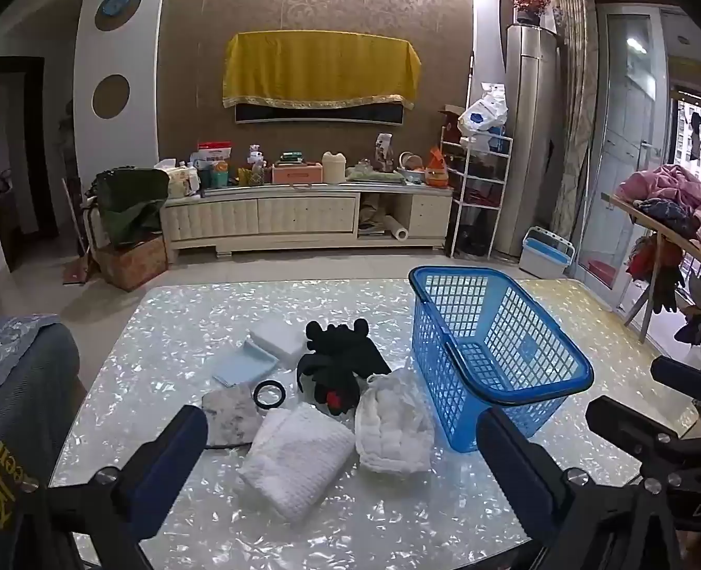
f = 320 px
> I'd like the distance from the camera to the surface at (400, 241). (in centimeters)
190.4 centimeters
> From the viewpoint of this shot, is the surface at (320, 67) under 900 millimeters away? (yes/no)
No
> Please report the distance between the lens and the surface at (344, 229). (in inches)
70.9 inches
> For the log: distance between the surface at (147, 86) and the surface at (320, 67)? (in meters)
1.075 meters
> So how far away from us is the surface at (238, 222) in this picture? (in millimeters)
1645 millimeters
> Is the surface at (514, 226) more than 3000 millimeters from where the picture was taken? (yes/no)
No
